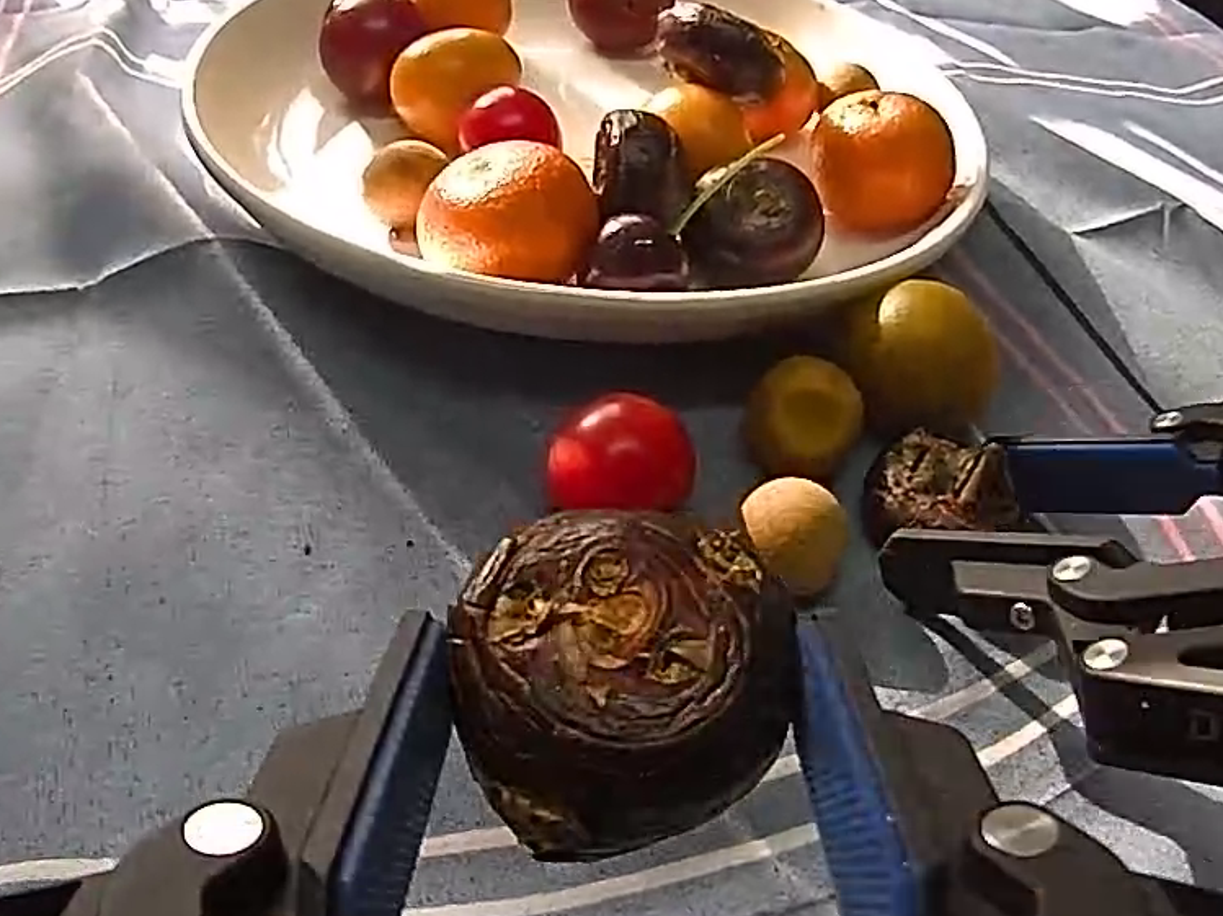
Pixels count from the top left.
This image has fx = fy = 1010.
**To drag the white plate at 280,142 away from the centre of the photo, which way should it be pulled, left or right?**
left

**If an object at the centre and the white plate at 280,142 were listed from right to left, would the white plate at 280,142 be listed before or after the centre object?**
after

